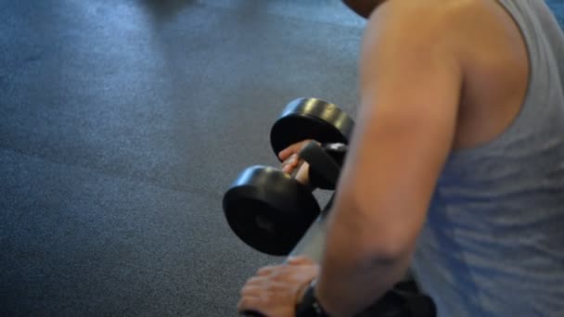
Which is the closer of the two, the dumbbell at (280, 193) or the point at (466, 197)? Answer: the point at (466, 197)
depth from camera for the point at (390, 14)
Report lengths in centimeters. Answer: 89 centimeters
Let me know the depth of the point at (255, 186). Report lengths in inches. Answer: 50 inches
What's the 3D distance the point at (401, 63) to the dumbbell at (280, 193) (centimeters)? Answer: 46 centimeters
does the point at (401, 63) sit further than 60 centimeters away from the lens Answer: yes
